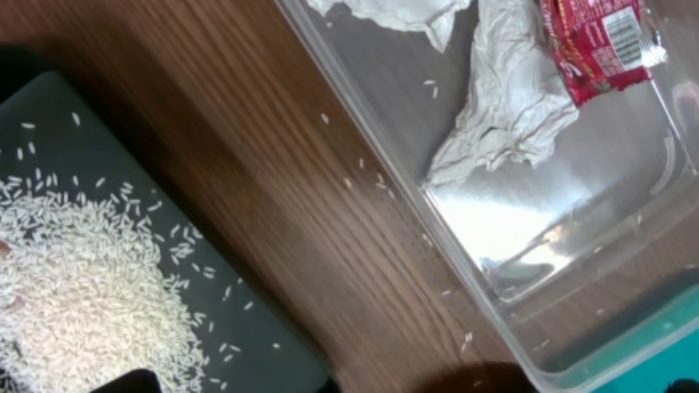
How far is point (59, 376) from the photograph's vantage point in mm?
334

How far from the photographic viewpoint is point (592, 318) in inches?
13.38

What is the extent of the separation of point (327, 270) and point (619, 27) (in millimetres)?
221

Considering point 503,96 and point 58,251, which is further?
point 58,251

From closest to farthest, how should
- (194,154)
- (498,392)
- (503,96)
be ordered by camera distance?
(503,96), (194,154), (498,392)

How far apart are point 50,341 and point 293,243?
0.155 metres

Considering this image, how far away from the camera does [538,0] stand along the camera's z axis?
28.6 cm

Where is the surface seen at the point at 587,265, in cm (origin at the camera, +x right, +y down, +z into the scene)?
(16.1, 4.7, 33.3)

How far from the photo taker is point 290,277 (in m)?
0.332

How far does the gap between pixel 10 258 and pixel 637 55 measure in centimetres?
37.4

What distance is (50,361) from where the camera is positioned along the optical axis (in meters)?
0.333

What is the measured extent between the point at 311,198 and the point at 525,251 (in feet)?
0.468

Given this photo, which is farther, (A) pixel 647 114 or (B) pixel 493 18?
(A) pixel 647 114

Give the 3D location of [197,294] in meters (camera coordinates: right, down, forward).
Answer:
(-0.091, 0.060, 0.329)

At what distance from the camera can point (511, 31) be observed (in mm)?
289

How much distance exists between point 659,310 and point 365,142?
0.780ft

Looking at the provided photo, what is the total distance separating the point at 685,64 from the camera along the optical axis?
11.82 inches

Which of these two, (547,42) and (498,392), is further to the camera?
(498,392)

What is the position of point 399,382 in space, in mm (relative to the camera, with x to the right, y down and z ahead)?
(34, 126, 345)

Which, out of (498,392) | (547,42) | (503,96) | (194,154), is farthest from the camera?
(498,392)

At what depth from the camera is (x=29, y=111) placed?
1.021 ft

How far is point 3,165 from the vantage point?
1.037ft

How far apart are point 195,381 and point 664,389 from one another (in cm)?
32.6
